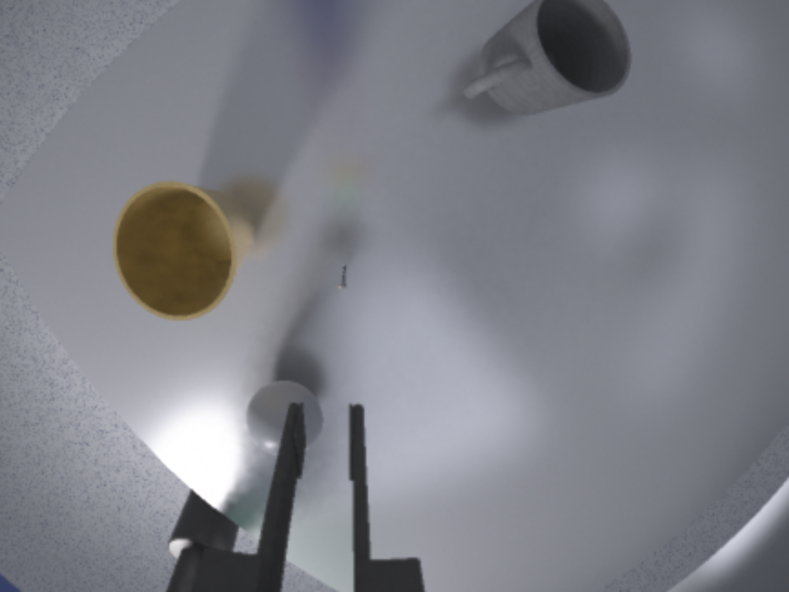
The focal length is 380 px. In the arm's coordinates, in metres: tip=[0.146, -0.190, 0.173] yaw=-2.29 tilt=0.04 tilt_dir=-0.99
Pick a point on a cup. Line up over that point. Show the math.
Cup: pixel (181, 248)
Going straight down, the gripper lands at: (337, 292)
Offset right in the image ≈ -0.122 m
Offset up in the image ≈ 0.042 m
Image right, in the arm's axes = (cos(yaw), sin(yaw)) = (cos(-2.29), sin(-2.29)) = (-0.659, -0.752)
Image up, in the arm's axes = (-sin(yaw), cos(yaw)) = (0.752, -0.659)
Move = offset right · image right + offset up · image up = -0.122 · (-0.659, -0.752) + 0.042 · (0.752, -0.659) = (0.112, 0.064) m
Target = tip + move = (0.146, -0.190) + (0.112, 0.064) = (0.258, -0.126) m
Distance to move = √(0.112² + 0.064²) = 0.129 m
Lined up to begin with (within 0.02 m)? 0.129 ≥ 0.02, so no
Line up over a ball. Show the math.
Ball: pixel (274, 410)
Going straight down, the gripper lands at: (337, 292)
Offset right in the image ≈ -0.049 m
Offset up in the image ≈ -0.080 m
Image right, in the arm's axes = (cos(yaw), sin(yaw)) = (cos(-2.29), sin(-2.29)) = (-0.659, -0.752)
Image up, in the arm's axes = (-sin(yaw), cos(yaw)) = (0.752, -0.659)
Move = offset right · image right + offset up · image up = -0.049 · (-0.659, -0.752) + (-0.080) · (0.752, -0.659) = (-0.028, 0.090) m
Target = tip + move = (0.146, -0.190) + (-0.028, 0.090) = (0.118, -0.100) m
Distance to move = √((-0.028)² + 0.090²) = 0.094 m
Lined up to begin with (within 0.02 m)? 0.094 ≥ 0.02, so no
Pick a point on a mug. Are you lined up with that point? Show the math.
Mug: pixel (567, 42)
Going straight down, the gripper lands at: (337, 292)
Offset right in the image ≈ 0.179 m
Offset up in the image ≈ 0.214 m
Image right, in the arm's axes = (cos(yaw), sin(yaw)) = (cos(-2.29), sin(-2.29)) = (-0.659, -0.752)
Image up, in the arm's axes = (-sin(yaw), cos(yaw)) = (0.752, -0.659)
Move = offset right · image right + offset up · image up = 0.179 · (-0.659, -0.752) + 0.214 · (0.752, -0.659) = (0.043, -0.276) m
Target = tip + move = (0.146, -0.190) + (0.043, -0.276) = (0.189, -0.466) m
Distance to move = √(0.043² + (-0.276)²) = 0.279 m
Lined up (within 0.02 m)? 0.279 ≥ 0.02, so no
